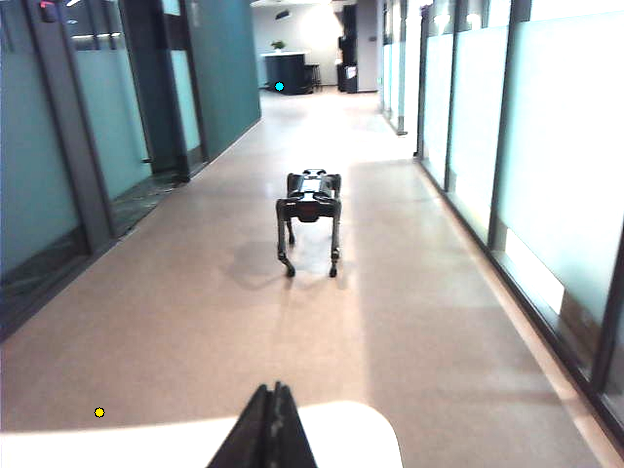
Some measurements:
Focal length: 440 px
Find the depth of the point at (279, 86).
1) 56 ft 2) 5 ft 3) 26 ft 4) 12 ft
3)
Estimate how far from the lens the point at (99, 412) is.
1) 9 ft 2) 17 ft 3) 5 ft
3)
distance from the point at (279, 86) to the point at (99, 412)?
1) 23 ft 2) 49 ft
1)
